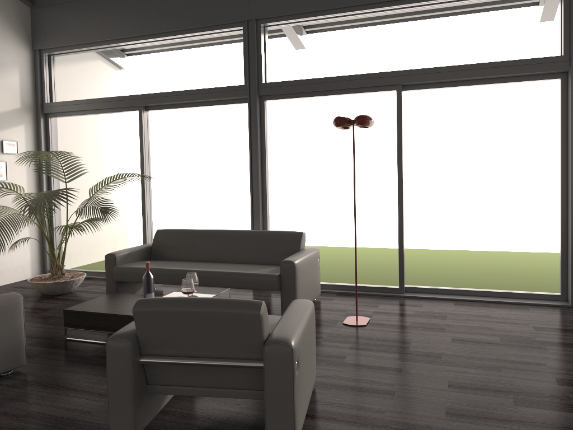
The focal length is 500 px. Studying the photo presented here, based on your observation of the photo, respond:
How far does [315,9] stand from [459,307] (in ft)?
11.2

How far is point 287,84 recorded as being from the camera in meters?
5.54

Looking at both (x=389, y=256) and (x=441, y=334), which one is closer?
(x=441, y=334)

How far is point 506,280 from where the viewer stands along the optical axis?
588 centimetres

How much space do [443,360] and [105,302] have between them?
9.12 ft

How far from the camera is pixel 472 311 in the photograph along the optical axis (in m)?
4.62

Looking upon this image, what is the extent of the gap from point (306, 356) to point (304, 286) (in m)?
2.04

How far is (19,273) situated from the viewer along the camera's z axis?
21.3 ft

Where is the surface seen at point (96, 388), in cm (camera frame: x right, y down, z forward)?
(-119, 120, 310)

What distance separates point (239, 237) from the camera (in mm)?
5337

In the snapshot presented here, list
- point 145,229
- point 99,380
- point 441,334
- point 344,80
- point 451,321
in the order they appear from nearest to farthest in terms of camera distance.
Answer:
1. point 99,380
2. point 441,334
3. point 451,321
4. point 344,80
5. point 145,229

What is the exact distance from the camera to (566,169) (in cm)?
476

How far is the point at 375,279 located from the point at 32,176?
474 cm

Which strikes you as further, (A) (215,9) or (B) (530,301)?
(A) (215,9)

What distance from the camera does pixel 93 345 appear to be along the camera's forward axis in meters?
3.90

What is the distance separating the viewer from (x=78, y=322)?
13.1 ft

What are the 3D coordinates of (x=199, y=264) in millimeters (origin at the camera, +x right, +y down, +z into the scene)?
(-886, 700, 5051)

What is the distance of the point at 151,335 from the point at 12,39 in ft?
18.4

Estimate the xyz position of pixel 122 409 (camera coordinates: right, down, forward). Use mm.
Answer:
(-797, 1041, 2415)

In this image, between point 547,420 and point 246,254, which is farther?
point 246,254

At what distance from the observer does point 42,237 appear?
6.83 meters

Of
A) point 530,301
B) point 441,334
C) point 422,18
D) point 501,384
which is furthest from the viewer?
point 422,18

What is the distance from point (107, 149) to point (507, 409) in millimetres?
7067
